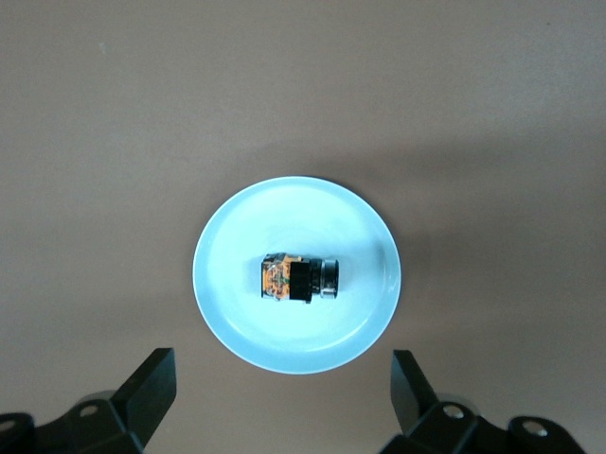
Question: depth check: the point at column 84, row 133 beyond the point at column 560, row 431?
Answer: Yes.

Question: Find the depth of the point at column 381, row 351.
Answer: Around 0.36 meters.

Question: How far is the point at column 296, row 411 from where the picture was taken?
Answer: Around 0.38 meters.

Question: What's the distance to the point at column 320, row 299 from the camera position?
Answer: Around 0.35 meters.

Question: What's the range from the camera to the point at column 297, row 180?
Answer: Around 0.31 meters.

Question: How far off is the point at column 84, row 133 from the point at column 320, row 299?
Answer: Around 0.26 meters.

